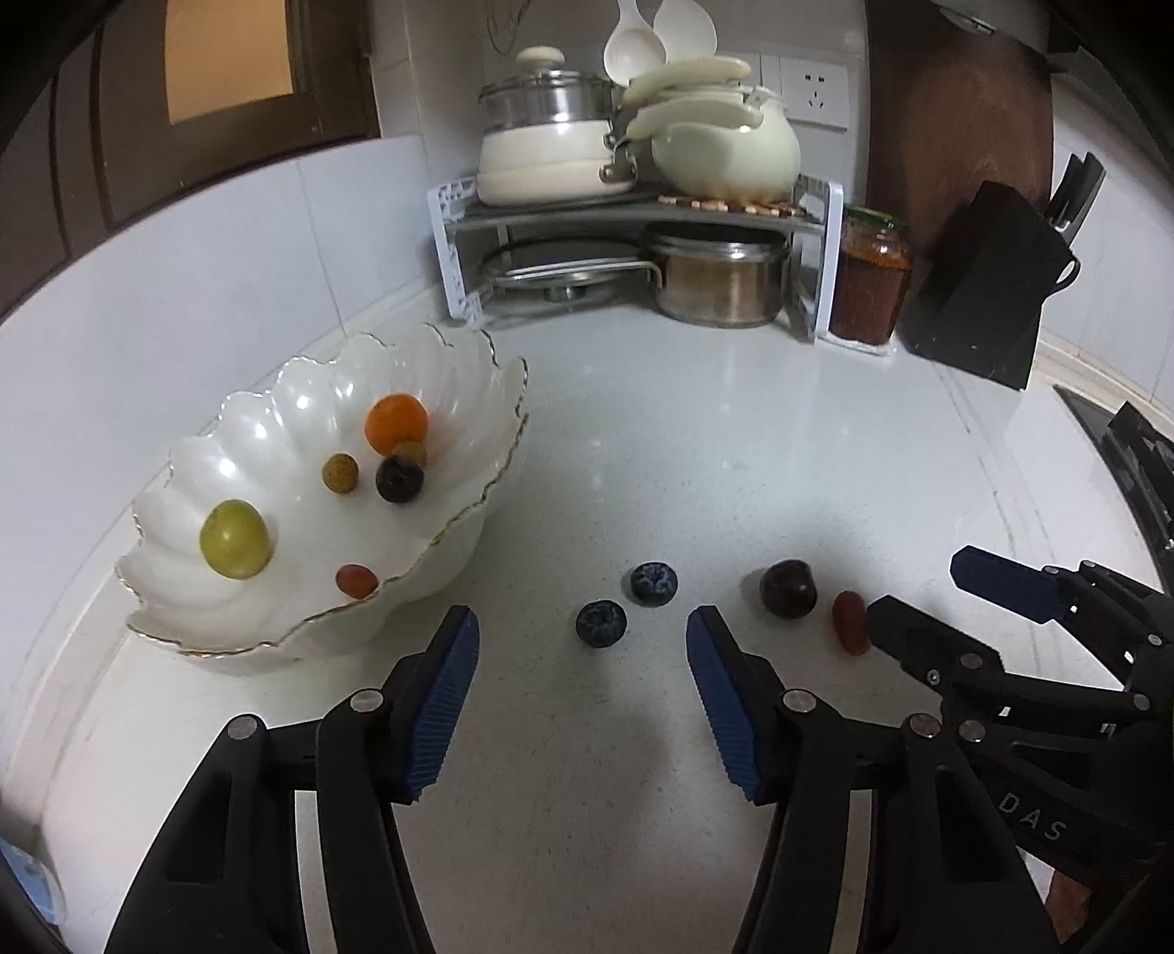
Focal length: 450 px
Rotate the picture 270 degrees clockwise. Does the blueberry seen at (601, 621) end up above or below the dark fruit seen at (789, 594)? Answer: Below
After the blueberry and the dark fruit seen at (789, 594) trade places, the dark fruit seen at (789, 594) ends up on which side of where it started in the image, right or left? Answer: Left
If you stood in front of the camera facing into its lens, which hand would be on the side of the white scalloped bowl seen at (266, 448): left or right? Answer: Right
